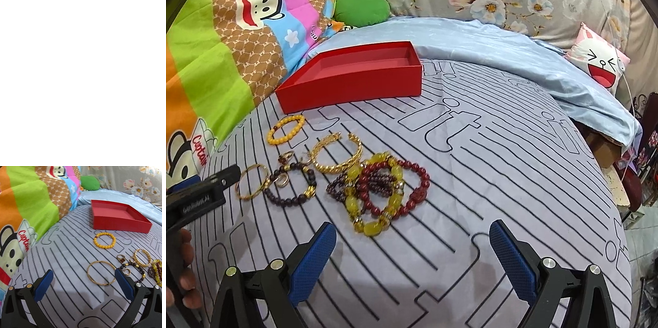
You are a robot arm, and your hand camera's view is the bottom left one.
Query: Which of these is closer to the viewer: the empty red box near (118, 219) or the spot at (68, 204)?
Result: the empty red box near (118, 219)
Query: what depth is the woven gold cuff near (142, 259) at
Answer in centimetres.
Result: approximately 15.2 centimetres
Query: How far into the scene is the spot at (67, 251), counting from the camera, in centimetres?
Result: approximately 18.3 centimetres
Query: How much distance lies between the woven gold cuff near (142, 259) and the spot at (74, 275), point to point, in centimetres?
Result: approximately 17.4 centimetres
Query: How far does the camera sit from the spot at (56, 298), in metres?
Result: approximately 0.111 metres
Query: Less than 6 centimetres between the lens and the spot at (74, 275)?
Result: no
